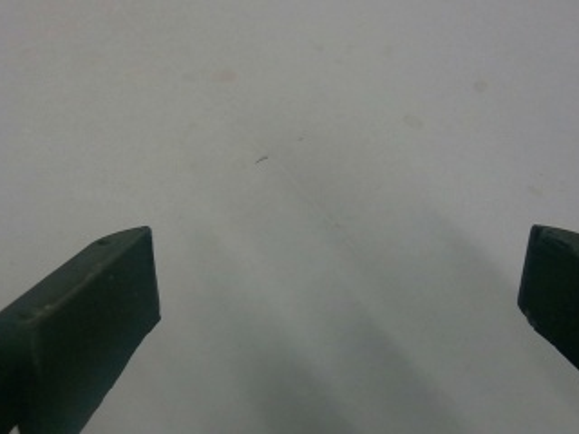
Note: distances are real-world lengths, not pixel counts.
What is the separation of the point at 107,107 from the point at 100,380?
14.1cm

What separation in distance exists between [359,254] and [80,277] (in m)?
0.103

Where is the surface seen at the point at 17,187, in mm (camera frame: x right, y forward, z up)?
(-110, 162, 12)

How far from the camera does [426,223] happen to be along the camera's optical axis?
0.158 metres

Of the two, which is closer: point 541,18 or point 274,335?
point 274,335

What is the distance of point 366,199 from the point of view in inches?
6.37

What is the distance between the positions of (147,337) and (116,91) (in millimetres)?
115

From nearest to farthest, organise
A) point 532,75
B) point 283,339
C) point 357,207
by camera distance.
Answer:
point 283,339, point 357,207, point 532,75

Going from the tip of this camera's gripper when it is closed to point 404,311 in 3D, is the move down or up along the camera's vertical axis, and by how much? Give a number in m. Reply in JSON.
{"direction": "down", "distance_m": 0.028}

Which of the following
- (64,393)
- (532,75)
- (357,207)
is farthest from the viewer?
(532,75)

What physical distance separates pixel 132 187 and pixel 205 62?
7.5 centimetres

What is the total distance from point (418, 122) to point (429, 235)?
2.28 inches

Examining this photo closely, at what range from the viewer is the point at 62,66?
0.191 m

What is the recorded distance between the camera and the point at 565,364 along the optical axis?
134mm

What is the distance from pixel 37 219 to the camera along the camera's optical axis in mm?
155

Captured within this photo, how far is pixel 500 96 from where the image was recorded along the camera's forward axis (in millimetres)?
188

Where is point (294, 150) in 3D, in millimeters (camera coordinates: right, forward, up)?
(2, 172, 29)

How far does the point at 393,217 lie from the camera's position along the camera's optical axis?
0.520 ft

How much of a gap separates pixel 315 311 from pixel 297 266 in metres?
0.018

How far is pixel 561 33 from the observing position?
8.25 inches

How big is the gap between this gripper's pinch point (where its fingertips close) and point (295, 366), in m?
0.050

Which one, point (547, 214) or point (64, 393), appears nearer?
point (64, 393)

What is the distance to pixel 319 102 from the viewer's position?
7.27 inches

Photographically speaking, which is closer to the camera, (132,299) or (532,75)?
(132,299)

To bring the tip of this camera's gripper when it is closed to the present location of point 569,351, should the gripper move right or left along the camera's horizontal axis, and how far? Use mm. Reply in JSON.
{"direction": "right", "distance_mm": 46}

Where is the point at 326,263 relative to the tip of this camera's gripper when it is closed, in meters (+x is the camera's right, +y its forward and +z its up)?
(0.001, 0.037, -0.011)

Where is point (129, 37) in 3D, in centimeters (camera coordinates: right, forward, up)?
(-8.1, 20.1, 9.1)
